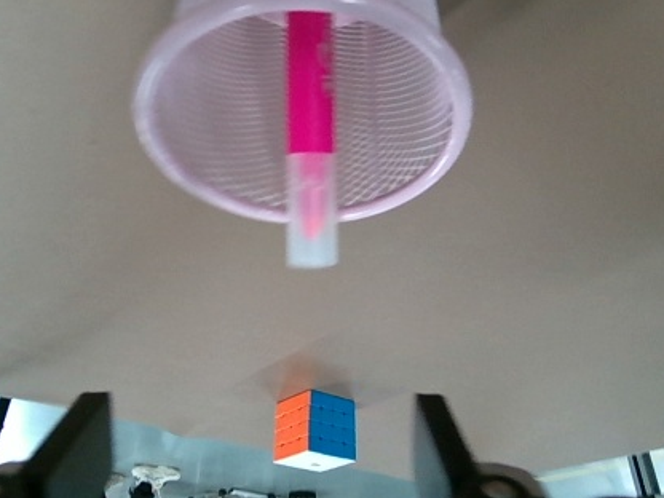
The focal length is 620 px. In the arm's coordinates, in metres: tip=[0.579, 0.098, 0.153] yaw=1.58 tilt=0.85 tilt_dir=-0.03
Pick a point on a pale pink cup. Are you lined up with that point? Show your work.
Pale pink cup: pixel (411, 32)
Where the gripper would land if lowered vertically: (277, 212)
Error right in the picture: about 0.034 m
Error up in the picture: about 0.079 m
Picture right, in the arm's axes = (cos(yaw), sin(yaw)) = (cos(1.58), sin(1.58)) = (-0.009, 1.000)
Picture up, in the arm's axes = (-sin(yaw), cos(yaw)) = (-1.000, -0.009)
Move = error right * picture right + error up * picture up = 0.034 * (-0.009, 1.000) + 0.079 * (-1.000, -0.009) = (-0.079, 0.033) m
New position = tip + move = (0.579, 0.098) + (-0.079, 0.033) = (0.500, 0.131) m
Distance to move = sqrt((-0.079)^2 + 0.033^2) = 0.086 m
Lined up (within 0.02 m)? 0.086 >= 0.02, so no
